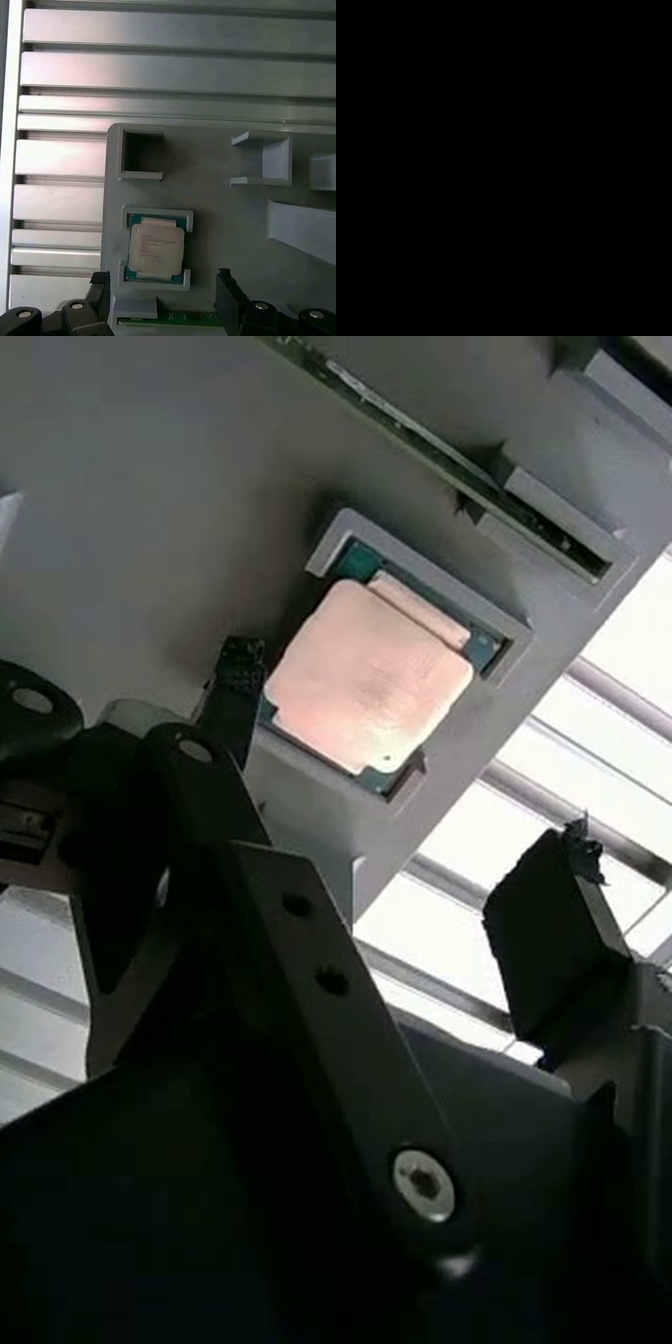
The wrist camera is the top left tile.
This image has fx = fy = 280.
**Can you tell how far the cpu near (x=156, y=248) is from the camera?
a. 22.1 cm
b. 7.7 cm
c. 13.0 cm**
a

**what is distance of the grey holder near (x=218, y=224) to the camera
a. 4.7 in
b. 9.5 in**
b

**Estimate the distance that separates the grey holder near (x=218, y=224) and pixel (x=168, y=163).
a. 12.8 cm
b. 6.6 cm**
b

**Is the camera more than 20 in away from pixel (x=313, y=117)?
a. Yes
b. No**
b

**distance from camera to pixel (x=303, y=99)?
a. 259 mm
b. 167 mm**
a

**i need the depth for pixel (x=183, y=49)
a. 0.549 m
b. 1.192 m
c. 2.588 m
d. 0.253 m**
d

